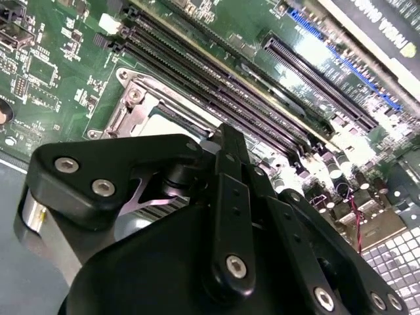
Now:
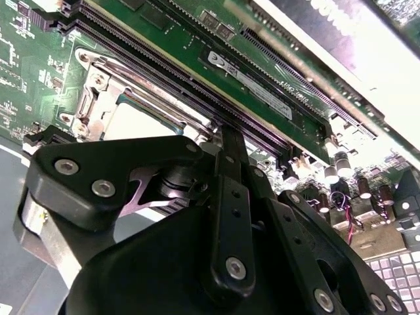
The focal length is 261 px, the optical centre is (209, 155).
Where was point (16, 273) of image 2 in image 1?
[41, 292]
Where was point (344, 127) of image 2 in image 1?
[342, 126]
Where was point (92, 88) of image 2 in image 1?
[126, 103]
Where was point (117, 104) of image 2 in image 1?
[149, 117]
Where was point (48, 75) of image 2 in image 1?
[84, 93]
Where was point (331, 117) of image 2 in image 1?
[331, 118]
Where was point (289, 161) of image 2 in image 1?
[301, 158]
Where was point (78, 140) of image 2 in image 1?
hidden
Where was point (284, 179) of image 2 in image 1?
[298, 174]
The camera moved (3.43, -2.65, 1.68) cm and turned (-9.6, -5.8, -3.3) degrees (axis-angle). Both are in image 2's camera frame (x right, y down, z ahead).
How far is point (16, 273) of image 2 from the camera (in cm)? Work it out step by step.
In image 1: (41, 292)
Lens distortion: small
Corrected for the turn = (41, 292) rotated by (9.6, 5.8, 3.3) degrees = (80, 227)
Shift in x = 80 - 16 = 64 px
Pixels from centre = 80 - 209 = -129 px
Depth = (focal length * move right - pixels from centre * move ahead) / shift = (261 * 3.43 - (-129) * 1.68) / 64 = (895.23 - (-216.72)) / 64 = 1111.95 / 64 = 17.4 cm
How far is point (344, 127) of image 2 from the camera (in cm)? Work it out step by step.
In image 1: (342, 126)
Lens distortion: small
Corrected for the turn = (342, 126) rotated by (9.6, 5.8, 3.3) degrees = (385, 87)
Shift in x = 385 - 344 = 41 px
Pixels from centre = 385 - 209 = 176 px
Depth = (focal length * move right - pixels from centre * move ahead) / shift = (261 * 3.43 - 176 * 1.68) / 41 = (895.23 - 295.68) / 41 = 599.55 / 41 = 14.6 cm
